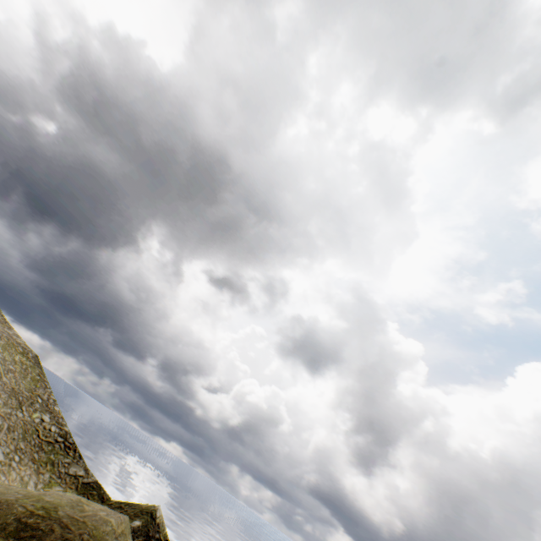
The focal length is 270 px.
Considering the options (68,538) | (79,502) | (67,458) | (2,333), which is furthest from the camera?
(2,333)

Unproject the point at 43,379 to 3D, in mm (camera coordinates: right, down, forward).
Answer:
(-33615, 16088, 40062)

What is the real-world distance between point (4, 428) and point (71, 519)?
2408cm

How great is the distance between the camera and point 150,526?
95.0 ft

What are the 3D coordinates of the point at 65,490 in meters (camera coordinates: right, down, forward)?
(-22.44, 24.10, 29.61)

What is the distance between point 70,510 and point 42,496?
199 cm

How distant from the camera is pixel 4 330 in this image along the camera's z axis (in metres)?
42.0

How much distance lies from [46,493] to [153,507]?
70.2 ft

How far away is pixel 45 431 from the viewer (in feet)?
110

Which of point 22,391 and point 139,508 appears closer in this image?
point 139,508

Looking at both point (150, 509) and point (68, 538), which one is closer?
point (68, 538)

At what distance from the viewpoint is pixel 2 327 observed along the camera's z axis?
141 ft

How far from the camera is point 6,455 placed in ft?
87.8

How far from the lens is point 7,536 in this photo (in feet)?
37.2

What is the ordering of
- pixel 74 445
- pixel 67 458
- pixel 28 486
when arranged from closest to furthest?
pixel 28 486, pixel 67 458, pixel 74 445

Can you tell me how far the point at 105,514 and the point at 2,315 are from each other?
51.1m

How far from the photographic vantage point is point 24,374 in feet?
123

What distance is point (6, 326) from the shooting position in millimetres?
44594

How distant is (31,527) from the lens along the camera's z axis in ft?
39.3

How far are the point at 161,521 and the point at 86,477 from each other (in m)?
10.7

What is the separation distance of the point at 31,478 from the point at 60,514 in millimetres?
22409

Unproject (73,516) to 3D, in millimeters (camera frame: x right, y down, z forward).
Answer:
(-9814, 12305, 13508)
